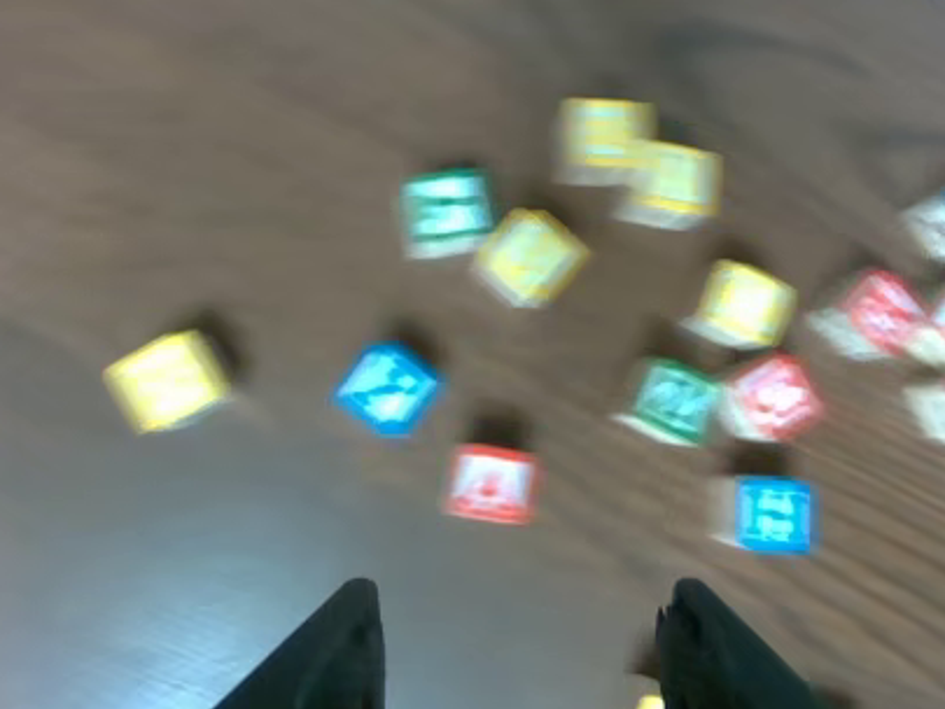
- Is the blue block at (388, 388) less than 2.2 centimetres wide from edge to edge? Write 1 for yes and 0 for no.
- 0
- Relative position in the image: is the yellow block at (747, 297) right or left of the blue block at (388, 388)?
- right
